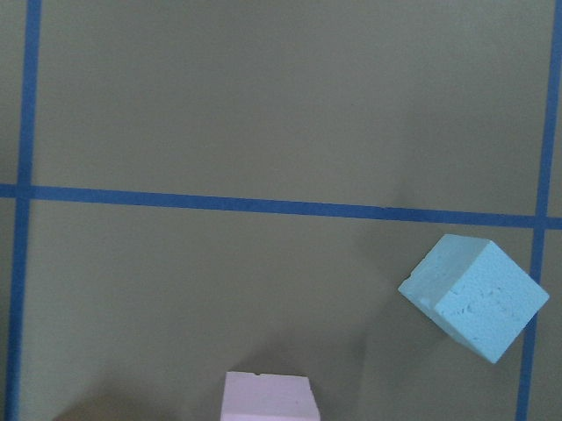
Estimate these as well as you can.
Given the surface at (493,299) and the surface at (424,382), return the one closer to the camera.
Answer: surface at (493,299)
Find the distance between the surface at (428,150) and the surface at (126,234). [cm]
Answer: 24.0
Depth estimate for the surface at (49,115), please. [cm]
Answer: 29.5
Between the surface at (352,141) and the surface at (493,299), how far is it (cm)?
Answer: 14.7
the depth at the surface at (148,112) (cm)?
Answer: 30.1
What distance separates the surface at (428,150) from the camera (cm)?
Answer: 31.9
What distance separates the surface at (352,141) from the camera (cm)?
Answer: 31.4
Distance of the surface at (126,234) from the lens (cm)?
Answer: 30.4
